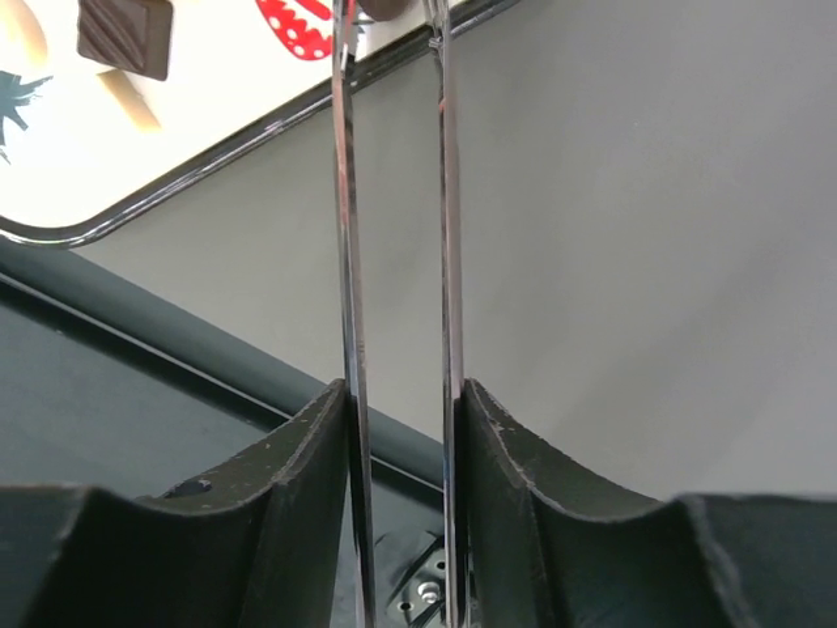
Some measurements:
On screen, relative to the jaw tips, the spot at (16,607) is lower.
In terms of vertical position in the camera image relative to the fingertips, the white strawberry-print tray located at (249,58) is further up.
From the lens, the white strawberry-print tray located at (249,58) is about 19 centimetres away.
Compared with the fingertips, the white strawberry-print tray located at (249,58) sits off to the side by 6 centimetres left.
